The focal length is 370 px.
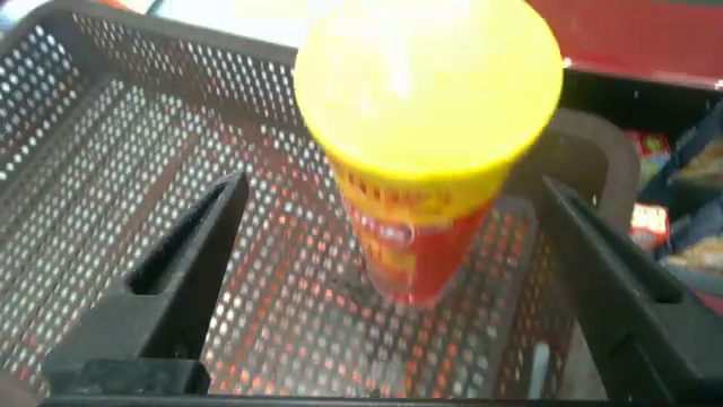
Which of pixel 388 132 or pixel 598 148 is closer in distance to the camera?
pixel 388 132

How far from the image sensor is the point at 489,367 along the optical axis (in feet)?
0.826

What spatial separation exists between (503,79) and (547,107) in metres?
0.013

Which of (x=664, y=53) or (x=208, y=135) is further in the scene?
(x=208, y=135)

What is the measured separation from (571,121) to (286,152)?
0.753ft

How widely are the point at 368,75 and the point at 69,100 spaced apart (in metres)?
0.434

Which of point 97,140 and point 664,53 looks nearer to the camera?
point 664,53

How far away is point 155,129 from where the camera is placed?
1.209 feet

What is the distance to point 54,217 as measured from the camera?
33.9 centimetres

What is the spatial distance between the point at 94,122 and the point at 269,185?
0.215m

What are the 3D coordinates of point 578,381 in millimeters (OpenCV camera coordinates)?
(105, 83, 176)

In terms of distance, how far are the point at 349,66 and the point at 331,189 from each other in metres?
0.228

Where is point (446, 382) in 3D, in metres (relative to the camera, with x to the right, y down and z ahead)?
(0.059, 0.119, 0.251)

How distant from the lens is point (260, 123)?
0.355 m

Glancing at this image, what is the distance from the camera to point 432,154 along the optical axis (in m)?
0.086

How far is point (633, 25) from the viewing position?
21.2cm

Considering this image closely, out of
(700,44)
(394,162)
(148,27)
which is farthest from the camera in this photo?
(148,27)

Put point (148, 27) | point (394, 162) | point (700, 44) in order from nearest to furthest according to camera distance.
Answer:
point (394, 162) < point (700, 44) < point (148, 27)

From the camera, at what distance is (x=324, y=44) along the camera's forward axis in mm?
97

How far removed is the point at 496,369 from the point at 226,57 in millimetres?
321

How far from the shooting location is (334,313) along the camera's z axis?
0.278 metres

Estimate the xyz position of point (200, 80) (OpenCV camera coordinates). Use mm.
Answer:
(-152, -121, 349)

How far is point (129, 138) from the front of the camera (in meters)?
0.369
